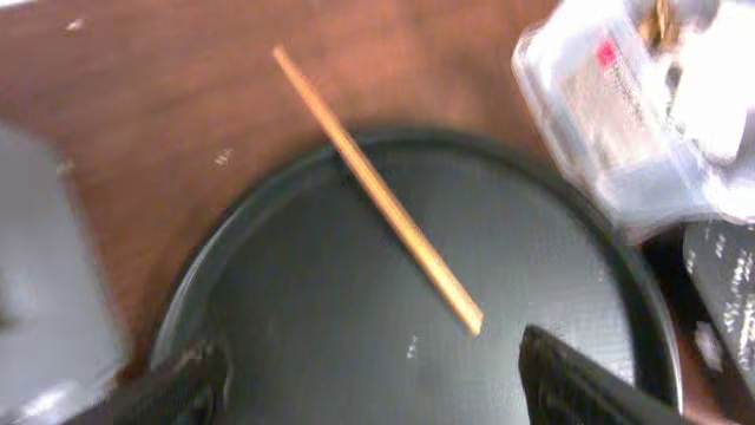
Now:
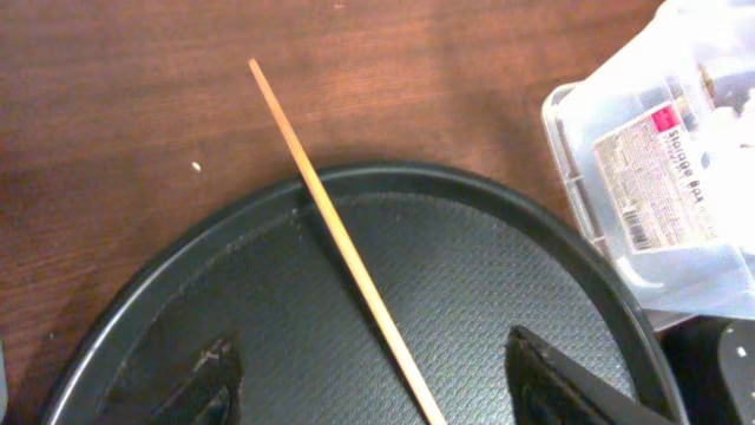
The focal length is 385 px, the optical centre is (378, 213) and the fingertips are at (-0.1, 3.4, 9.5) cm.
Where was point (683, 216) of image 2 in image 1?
[633, 139]
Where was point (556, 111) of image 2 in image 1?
[524, 57]
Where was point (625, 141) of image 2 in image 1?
[582, 77]
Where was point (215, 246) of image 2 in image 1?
[249, 218]
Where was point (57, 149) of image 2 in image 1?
[119, 161]
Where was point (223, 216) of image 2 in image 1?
[248, 195]
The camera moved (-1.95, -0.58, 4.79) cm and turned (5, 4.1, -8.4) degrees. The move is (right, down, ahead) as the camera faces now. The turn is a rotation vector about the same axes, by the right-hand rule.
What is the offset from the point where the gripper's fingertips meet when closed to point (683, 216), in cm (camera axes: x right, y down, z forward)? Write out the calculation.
Same point in image 1: (633, 139)
Lens distortion: small
With the camera's turn undone = (633, 139) rotated by (-5, -4.1, 8.4) degrees = (598, 210)
Parallax in x = 598 - 683 = -85 px
Pixels from centre = 598 - 378 = 220 px
Depth = (focal length * move right - pixels from centre * move ahead) / parallax = (385 * (-1.95) - 220 * 4.79) / (-85) = (-750.75 - 1053.8) / (-85) = -1804.55 / (-85) = 21.2 cm
Right of the camera ≈ 17.1 cm
Down from the camera ≈ 0.2 cm
From the fingertips = (right, down, depth) - fingertips = (17.1, 0.2, 21.2) - (-0.1, 3.4, 9.5) = (17.2, -3.2, 11.7) cm
Between the fingers? no
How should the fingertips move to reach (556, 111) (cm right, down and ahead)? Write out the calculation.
Same point in image 1: (524, 57)
Lens distortion: small
With the camera's turn undone = (524, 57) rotated by (-5, -4.1, 8.4) degrees = (507, 118)
Parallax in x = 507 - 556 = -49 px
Pixels from centre = 507 - 378 = 129 px
Depth = (focal length * move right - pixels from centre * move ahead) / parallax = (385 * (-1.95) - 129 * 4.79) / (-49) = (-750.75 - 617.91) / (-49) = -1368.66 / (-49) = 27.9 cm
Right of the camera ≈ 13.1 cm
Down from the camera ≈ -7.5 cm
From the fingertips = (right, down, depth) - fingertips = (13.1, -7.5, 27.9) - (-0.1, 3.4, 9.5) = (13.2, -10.9, 18.4) cm
Between the fingers? no
